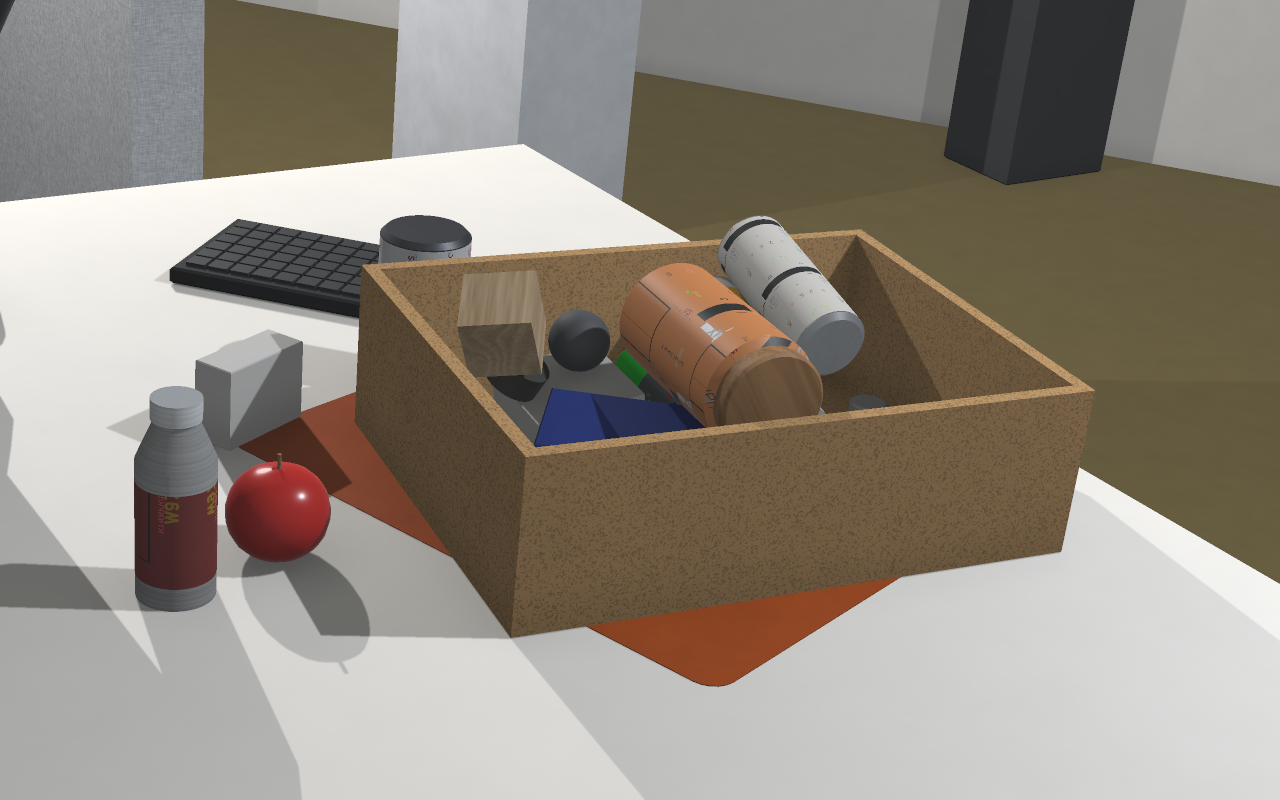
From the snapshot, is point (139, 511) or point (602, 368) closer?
point (139, 511)

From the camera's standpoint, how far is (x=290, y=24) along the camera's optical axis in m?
4.953

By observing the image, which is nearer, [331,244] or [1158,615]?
[1158,615]

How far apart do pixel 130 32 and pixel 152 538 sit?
155.0cm

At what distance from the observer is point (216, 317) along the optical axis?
1.591 metres

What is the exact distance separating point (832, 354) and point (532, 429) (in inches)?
8.29

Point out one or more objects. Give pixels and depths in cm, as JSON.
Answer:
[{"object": "can", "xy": [790, 292], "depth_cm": 139.3}, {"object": "block", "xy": [502, 323], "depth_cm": 131.0}]

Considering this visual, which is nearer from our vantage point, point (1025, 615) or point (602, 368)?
point (1025, 615)

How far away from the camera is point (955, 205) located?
4192 millimetres

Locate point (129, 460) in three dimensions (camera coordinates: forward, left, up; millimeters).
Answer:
(1361, 341, -40)

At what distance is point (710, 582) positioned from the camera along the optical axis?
1.252 m

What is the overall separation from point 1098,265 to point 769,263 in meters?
2.654

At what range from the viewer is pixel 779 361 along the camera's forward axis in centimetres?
124.5

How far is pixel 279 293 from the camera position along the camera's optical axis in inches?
63.88

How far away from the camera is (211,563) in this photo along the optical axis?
1.199 metres

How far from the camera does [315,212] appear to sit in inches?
71.88

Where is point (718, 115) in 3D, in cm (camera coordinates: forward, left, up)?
(461.0, -17.8, 64.5)

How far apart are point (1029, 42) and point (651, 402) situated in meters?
3.095
